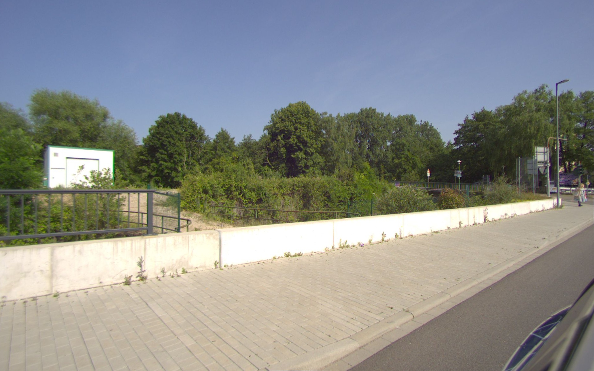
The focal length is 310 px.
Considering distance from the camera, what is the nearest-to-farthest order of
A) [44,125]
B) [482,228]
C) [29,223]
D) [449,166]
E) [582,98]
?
[482,228], [29,223], [44,125], [582,98], [449,166]

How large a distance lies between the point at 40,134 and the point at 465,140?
70710 mm

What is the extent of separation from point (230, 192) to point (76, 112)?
117 feet

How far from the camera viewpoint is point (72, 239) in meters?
12.2

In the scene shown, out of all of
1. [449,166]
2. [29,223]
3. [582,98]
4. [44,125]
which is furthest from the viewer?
[449,166]

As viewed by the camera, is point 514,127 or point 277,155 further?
point 277,155

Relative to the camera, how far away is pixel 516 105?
46087mm

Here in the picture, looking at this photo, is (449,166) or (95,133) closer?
(95,133)

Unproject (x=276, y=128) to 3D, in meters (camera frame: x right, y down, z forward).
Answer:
(-3.39, -10.37, 61.31)

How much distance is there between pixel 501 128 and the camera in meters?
53.8

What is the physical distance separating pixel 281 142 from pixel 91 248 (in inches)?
1916

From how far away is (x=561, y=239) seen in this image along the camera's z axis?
27.8ft

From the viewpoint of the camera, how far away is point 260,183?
69.3 feet

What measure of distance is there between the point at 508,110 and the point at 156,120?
191 feet

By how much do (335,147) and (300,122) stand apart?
8987 mm

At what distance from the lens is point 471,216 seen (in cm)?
1095

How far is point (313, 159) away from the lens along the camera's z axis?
6153cm

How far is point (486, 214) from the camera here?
1186 centimetres

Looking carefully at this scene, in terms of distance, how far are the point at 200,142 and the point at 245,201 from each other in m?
41.2

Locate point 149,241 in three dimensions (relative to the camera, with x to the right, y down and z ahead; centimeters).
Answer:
(-519, 207, 1114)

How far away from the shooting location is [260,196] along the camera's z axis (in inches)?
838

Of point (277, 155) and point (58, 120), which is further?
point (277, 155)

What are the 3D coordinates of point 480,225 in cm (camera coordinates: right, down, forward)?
(652, 145, 1065)
